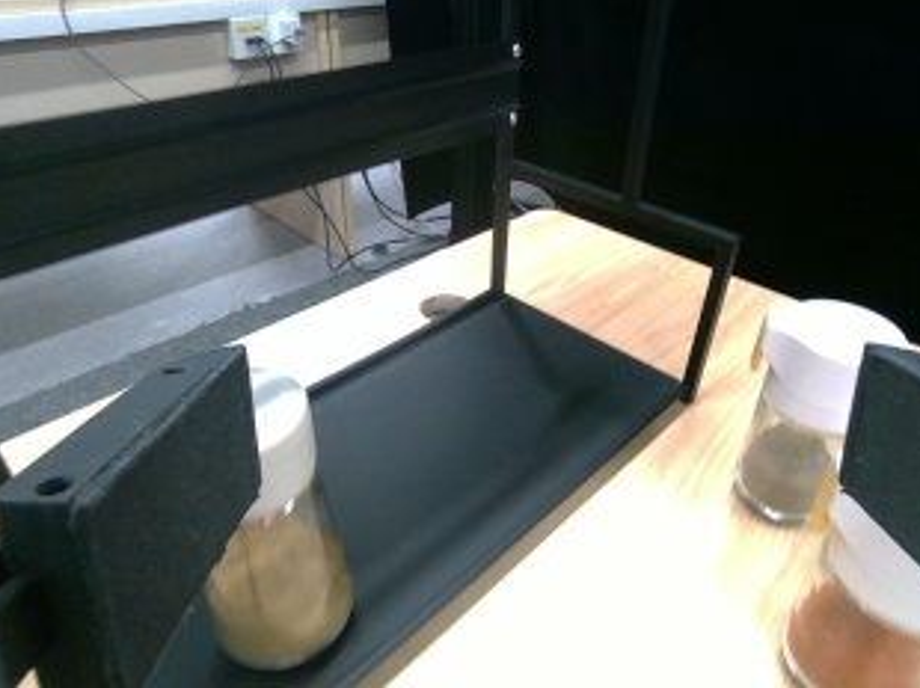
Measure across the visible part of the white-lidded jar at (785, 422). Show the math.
Physical size ≈ 13.4 cm
Edges: (744, 500), (849, 304)
Size in the image = √((849 - 744)² + (500 - 304)²) = 222 px
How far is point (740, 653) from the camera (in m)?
0.32
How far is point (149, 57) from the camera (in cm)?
137.8
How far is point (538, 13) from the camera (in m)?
1.06
